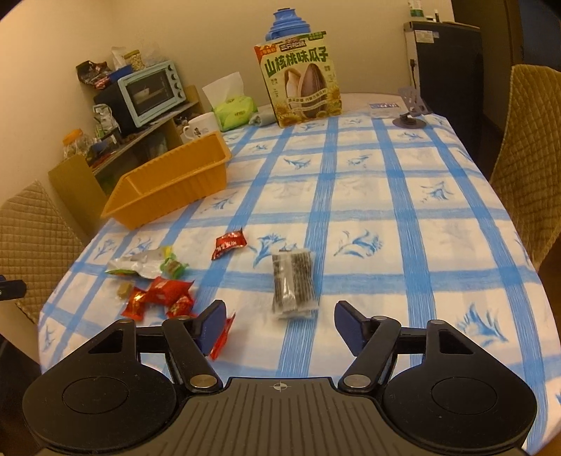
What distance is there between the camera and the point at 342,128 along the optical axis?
0.587m

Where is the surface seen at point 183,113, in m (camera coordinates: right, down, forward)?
(-0.577, -0.772, 1.351)

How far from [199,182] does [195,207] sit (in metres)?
0.046

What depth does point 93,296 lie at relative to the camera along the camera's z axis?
348mm

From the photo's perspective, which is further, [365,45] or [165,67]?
[165,67]

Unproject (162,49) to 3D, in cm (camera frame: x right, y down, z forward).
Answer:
(-72.3, -119.2, 117.0)

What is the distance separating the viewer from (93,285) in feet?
1.211

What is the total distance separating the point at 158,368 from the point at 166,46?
1.712 m

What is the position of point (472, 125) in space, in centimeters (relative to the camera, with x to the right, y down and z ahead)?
(80.3, -49.0, 79.0)

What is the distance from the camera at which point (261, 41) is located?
1083 millimetres

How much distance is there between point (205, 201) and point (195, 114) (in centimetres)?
124.6

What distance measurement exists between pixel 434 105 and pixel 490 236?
2.815ft

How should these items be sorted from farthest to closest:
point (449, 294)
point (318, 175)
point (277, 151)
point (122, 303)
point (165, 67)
point (165, 67)
point (277, 151)
point (318, 175)
point (122, 303)
point (449, 294)

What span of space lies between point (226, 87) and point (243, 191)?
51.7cm

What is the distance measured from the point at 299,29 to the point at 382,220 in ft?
2.090

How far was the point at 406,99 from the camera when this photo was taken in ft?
1.620

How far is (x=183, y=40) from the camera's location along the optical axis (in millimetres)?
1116

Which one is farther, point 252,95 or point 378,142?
point 252,95

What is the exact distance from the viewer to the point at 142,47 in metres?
1.036

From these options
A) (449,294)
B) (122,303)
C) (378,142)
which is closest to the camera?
(449,294)

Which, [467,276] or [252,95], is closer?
[467,276]

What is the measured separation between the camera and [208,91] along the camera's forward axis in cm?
72.7

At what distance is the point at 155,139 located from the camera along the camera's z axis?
4.182 feet
